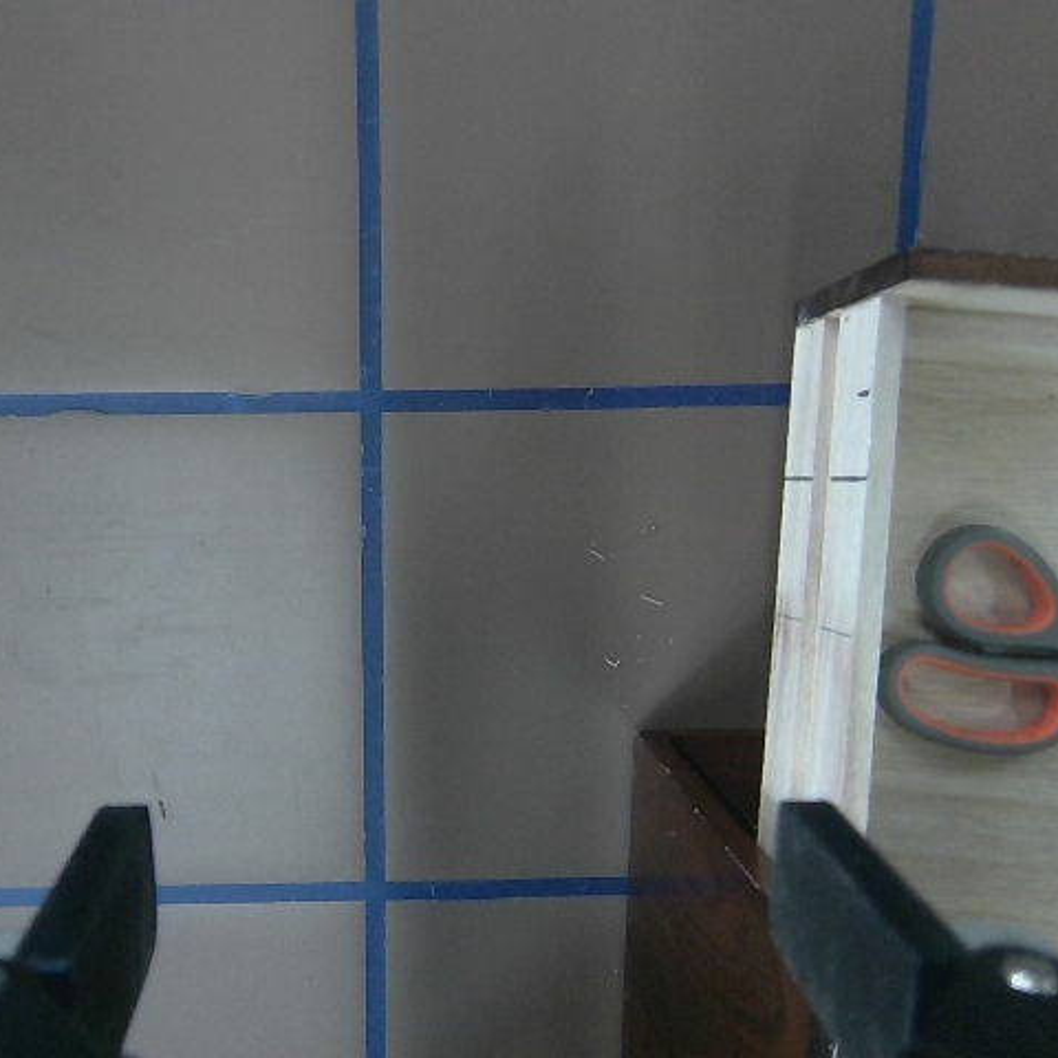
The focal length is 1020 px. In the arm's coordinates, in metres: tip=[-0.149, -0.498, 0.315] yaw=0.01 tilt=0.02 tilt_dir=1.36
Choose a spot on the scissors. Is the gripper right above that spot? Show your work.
Scissors: pixel (992, 693)
Spot straight below the gripper: (402, 598)
Gap right in the image ≈ 0.231 m
Gap up in the image ≈ -0.029 m
Image right, in the arm's axes = (cos(yaw), sin(yaw)) = (cos(0.01), sin(0.01)) = (1.000, 0.010)
Image up, in the arm's axes = (-sin(yaw), cos(yaw)) = (-0.010, 1.000)
Move = gap right * image right + gap up * image up = 0.231 * (1.000, 0.010) + (-0.029) * (-0.010, 1.000) = (0.231, -0.027) m
Target = tip + move = (-0.149, -0.498) + (0.231, -0.027) = (0.082, -0.525) m
Length of the move = sqrt(0.231^2 + (-0.027)^2) = 0.233 m
Lined up (within 0.02 m)? 0.233 >= 0.02, so no
